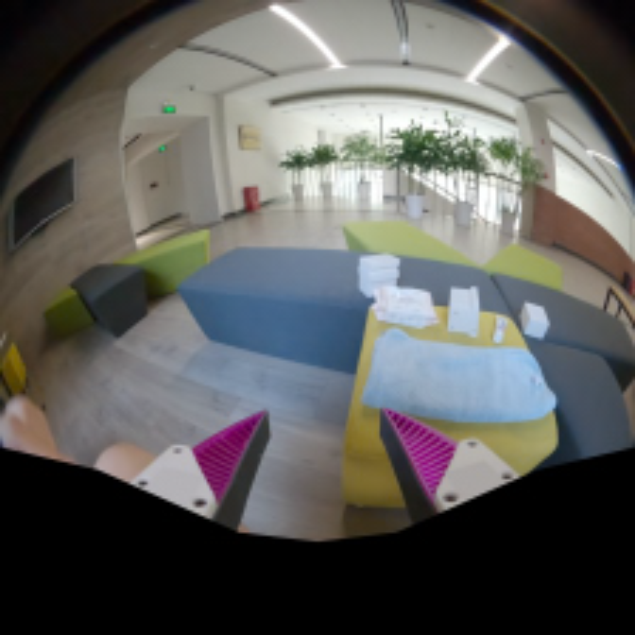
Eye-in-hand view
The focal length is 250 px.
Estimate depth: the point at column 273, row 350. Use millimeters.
about 1048 mm
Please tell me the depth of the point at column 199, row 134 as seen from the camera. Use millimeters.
about 3764 mm
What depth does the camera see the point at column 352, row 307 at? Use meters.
about 0.734 m
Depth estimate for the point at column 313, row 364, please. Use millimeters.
about 1028 mm
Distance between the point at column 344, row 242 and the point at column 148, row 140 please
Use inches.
about 251.7 in
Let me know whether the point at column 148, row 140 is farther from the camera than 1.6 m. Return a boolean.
true
